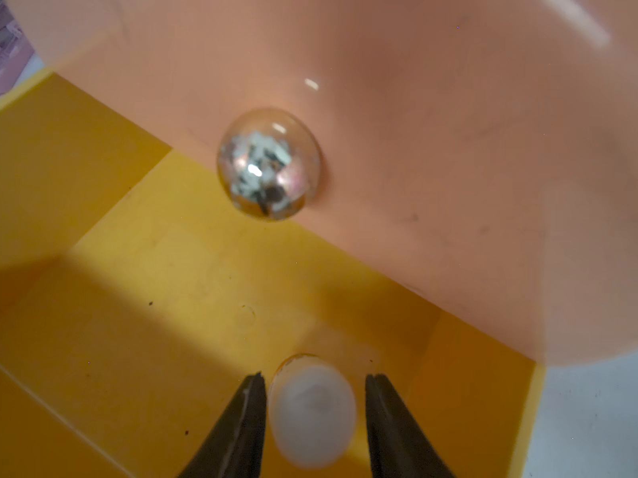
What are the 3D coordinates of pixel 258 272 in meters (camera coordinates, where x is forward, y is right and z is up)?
(0.168, -0.038, -0.019)

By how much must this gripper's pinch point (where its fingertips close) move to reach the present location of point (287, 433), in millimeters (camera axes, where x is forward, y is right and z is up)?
(7, -13, -19)

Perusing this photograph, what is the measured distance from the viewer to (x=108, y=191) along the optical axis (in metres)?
0.165

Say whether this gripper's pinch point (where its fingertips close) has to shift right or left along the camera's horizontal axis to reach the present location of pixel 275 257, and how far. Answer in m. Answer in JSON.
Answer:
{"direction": "left", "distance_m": 0.029}

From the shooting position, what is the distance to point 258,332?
0.513ft

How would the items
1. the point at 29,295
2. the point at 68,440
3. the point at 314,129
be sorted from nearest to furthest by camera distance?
the point at 314,129 → the point at 68,440 → the point at 29,295

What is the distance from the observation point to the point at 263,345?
0.506ft

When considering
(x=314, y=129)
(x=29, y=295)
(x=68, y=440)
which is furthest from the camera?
(x=29, y=295)

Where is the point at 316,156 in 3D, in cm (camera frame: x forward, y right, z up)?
(6.3, -0.1, 1.8)

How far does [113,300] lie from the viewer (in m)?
0.153

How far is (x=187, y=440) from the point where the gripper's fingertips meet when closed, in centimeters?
9.0

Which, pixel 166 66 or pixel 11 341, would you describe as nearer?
pixel 166 66

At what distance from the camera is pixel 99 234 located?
0.164m

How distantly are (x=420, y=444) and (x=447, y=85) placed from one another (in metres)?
0.074

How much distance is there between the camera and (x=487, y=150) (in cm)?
4.7

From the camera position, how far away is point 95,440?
13.1 cm

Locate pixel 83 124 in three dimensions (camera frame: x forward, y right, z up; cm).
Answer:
(13.6, -11.9, 5.4)

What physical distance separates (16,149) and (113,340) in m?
0.095

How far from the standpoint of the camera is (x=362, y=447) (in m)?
0.136

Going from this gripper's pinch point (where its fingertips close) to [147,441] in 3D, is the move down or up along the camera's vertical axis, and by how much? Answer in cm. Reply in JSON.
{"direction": "down", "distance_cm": 4.3}

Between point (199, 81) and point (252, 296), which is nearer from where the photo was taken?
point (199, 81)

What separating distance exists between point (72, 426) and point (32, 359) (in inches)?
1.56

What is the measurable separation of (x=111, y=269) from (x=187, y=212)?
0.051 m

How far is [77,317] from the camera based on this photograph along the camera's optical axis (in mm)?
148

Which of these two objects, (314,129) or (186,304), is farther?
(186,304)

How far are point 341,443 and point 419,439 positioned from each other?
48 millimetres

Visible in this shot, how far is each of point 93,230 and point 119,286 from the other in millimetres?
39
